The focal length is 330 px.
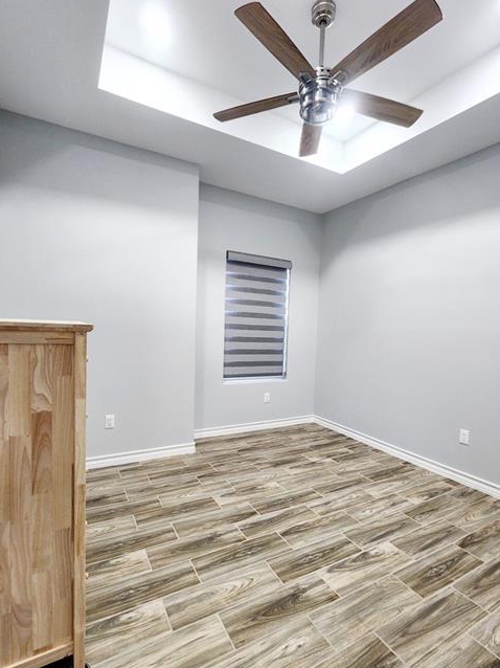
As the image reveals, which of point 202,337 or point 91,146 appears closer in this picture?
point 91,146

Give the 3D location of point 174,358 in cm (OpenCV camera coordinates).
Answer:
(-70, 24, 305)

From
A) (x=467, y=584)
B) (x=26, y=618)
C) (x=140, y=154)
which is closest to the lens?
(x=26, y=618)

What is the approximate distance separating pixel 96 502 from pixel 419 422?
8.97 feet

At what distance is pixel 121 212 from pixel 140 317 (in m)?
0.89

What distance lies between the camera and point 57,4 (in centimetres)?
167

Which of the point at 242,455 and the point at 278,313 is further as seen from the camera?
the point at 278,313

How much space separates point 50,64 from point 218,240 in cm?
186

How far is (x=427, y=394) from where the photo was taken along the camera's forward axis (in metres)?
2.92

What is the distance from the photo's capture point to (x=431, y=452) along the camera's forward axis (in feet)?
9.32

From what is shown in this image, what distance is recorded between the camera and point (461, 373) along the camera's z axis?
8.79 ft

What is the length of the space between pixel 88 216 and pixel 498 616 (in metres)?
3.48

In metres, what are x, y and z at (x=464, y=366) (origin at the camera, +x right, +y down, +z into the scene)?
(1.77, 0.28, 2.66)

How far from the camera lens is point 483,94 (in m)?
2.14

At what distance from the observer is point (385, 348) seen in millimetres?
3350

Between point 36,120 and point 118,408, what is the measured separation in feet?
7.43

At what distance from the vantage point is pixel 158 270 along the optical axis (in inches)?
117

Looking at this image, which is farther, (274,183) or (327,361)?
(327,361)

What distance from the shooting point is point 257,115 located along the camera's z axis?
8.92ft

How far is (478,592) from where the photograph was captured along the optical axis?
4.76 feet

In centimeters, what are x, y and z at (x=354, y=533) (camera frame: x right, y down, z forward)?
(62, 119, 189)

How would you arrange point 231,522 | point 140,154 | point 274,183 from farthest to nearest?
point 274,183 → point 140,154 → point 231,522

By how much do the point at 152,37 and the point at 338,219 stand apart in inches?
101
